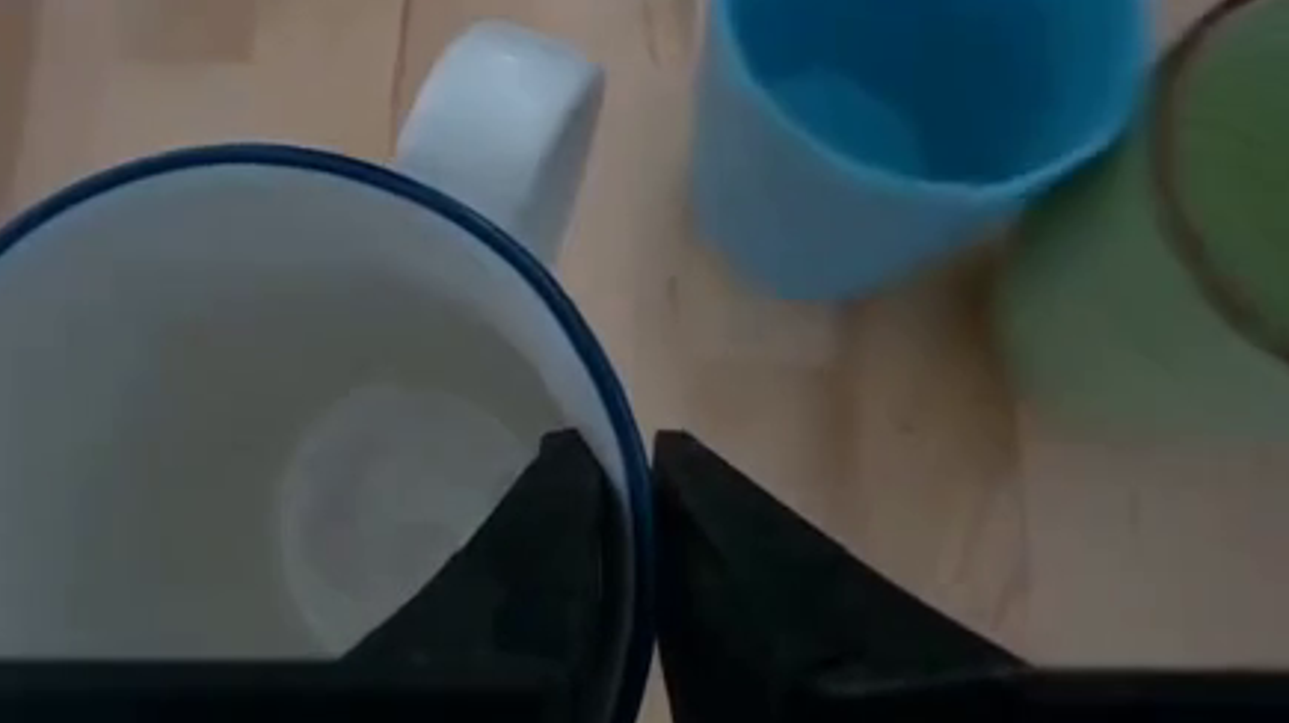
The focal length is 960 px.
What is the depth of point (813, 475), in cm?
26.4
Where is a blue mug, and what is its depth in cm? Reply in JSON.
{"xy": [926, 63], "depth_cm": 25.9}
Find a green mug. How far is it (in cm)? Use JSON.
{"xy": [1240, 297], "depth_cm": 16.9}
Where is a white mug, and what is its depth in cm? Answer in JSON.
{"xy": [220, 395], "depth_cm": 12.9}
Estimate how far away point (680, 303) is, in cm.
27.7
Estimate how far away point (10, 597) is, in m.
0.11
